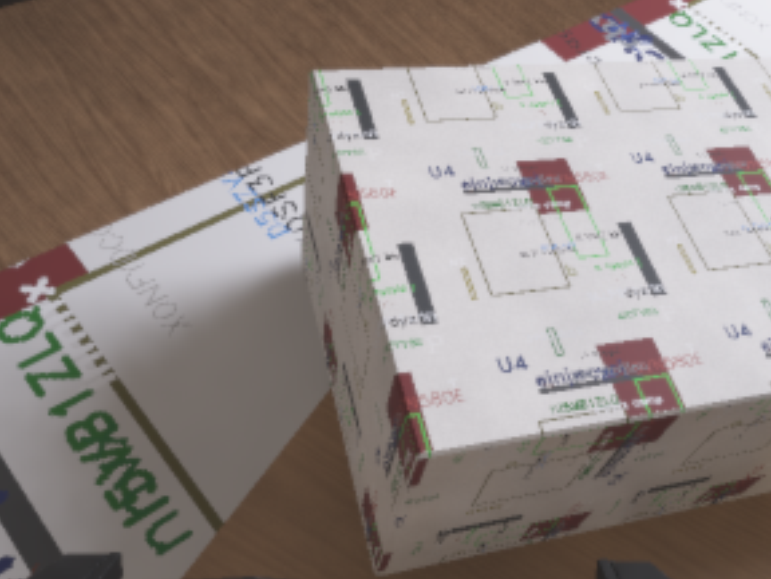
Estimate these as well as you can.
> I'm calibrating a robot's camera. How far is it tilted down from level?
About 52 degrees
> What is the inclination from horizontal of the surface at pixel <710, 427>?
About 90 degrees
